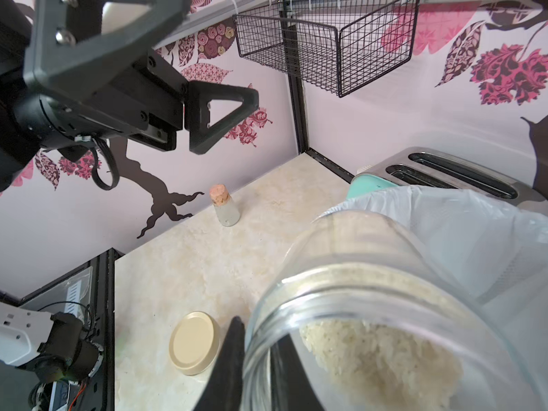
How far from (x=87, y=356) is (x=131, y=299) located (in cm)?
13.7

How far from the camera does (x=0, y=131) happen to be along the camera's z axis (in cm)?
14.1

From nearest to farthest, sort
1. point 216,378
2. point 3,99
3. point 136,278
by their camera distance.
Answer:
point 216,378
point 3,99
point 136,278

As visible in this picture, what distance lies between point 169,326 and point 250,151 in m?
0.523

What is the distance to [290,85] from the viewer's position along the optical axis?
70.2 centimetres

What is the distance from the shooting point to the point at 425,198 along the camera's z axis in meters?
0.259

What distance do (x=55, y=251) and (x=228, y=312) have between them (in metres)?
0.553

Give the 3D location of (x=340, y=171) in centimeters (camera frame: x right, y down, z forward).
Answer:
(20.4, -10.0, 72.7)

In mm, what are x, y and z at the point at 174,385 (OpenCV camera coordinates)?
(-189, 316, 433)

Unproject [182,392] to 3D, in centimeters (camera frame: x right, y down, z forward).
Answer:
(-17.1, 32.0, 42.4)

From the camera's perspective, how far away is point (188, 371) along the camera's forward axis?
0.349 meters

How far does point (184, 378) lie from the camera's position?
1.438 ft

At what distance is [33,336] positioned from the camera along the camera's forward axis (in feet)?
1.172

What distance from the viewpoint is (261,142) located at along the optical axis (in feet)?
2.542

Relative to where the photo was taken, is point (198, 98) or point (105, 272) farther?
point (105, 272)

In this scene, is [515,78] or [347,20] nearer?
[515,78]

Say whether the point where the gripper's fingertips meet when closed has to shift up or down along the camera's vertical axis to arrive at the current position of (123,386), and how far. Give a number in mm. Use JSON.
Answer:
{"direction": "down", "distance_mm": 286}

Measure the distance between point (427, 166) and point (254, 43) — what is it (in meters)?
0.481

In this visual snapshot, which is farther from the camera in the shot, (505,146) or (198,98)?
(505,146)

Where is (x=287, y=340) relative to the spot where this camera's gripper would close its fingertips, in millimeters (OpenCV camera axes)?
(10, -6, -18)

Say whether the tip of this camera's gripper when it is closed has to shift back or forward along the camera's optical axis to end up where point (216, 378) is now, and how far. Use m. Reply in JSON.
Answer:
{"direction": "back", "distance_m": 0.033}

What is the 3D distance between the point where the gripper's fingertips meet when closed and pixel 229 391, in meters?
0.036

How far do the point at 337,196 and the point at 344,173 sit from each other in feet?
0.316

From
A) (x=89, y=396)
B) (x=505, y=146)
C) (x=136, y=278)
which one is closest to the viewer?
(x=505, y=146)

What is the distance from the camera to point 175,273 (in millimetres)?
594

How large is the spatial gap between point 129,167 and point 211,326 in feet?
1.557

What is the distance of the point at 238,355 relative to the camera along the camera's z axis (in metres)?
0.073
